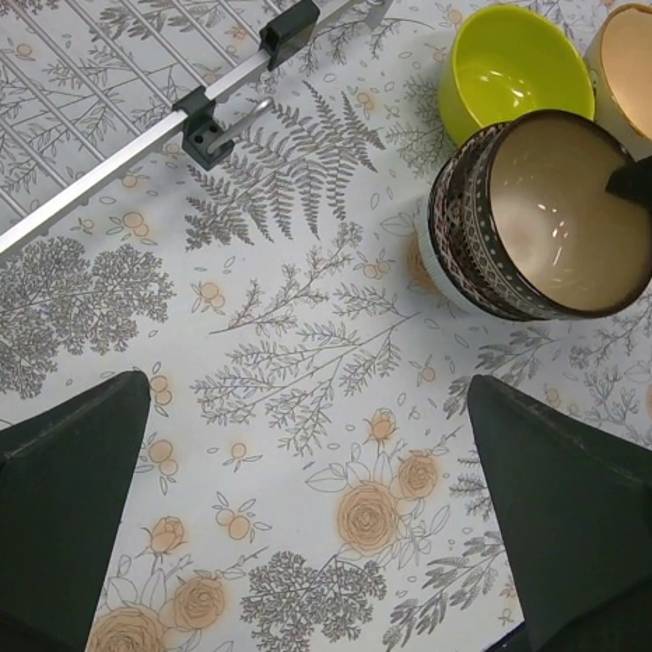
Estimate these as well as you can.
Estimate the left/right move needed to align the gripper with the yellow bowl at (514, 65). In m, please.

The off-center distance of the yellow bowl at (514, 65) from the gripper centerline is 0.149 metres to the right.

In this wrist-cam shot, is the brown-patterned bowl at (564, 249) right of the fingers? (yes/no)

Yes

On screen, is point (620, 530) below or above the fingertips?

In the frame, point (620, 530) is below the fingertips.

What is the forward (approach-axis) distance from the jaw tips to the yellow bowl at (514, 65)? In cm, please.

The forward distance from the fingertips along the gripper's pointing direction to the yellow bowl at (514, 65) is 32.4 centimetres.

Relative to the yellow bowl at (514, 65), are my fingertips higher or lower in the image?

The fingertips are lower in the image.

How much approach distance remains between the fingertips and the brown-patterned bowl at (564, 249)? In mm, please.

For the fingertips to be even with the brown-patterned bowl at (564, 249), the arm must advance 140 millimetres.

